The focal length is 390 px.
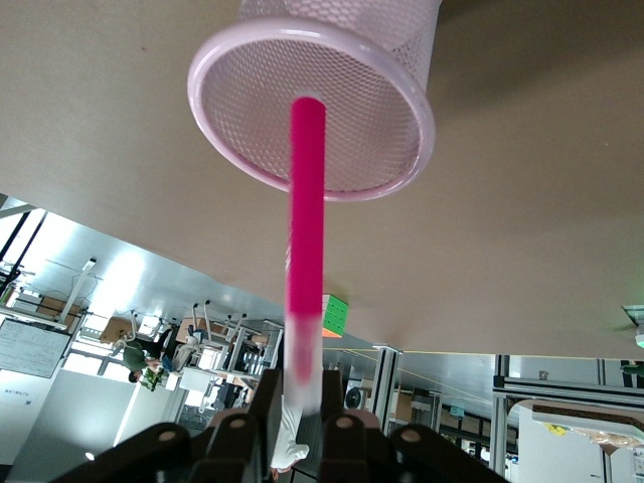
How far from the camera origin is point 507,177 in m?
0.285

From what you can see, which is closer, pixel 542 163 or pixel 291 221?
pixel 291 221

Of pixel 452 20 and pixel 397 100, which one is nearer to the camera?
pixel 397 100

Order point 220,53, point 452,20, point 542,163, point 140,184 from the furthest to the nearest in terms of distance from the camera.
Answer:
point 140,184
point 542,163
point 452,20
point 220,53

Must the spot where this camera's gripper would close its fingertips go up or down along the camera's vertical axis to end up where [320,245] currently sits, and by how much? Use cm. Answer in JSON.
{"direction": "up", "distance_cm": 6.3}

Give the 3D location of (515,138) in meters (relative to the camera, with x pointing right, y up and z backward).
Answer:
(0.122, 0.069, -0.248)

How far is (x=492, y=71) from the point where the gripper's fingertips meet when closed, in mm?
190

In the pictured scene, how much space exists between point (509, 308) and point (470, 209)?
0.880 feet

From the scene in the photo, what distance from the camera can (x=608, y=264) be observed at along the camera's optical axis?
367 millimetres

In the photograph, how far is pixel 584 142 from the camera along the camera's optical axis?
0.239 meters

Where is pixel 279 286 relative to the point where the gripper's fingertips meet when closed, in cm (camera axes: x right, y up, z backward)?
(-7.0, -0.8, -52.0)

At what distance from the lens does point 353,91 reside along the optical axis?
0.159 metres

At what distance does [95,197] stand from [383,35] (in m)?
0.486

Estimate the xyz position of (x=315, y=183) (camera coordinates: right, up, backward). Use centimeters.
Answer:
(-0.3, 1.9, -12.2)

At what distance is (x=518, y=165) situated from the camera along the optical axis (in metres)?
0.270

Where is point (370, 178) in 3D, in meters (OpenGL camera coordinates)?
(0.020, 0.029, -0.169)

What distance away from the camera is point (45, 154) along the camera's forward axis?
410 mm

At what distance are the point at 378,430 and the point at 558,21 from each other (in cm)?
19.2

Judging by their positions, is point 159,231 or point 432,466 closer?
point 432,466

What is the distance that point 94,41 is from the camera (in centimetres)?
24.9

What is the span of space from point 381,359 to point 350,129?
0.911 m

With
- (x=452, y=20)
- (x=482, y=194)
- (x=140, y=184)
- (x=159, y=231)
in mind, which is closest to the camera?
(x=452, y=20)

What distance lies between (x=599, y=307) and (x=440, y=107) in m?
0.384

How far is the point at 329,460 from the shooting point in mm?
93

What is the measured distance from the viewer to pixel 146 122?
1.042 feet

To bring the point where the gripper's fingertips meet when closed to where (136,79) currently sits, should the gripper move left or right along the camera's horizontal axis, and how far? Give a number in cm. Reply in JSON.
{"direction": "left", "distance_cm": 12.3}

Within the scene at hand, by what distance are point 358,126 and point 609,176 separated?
20.3 centimetres
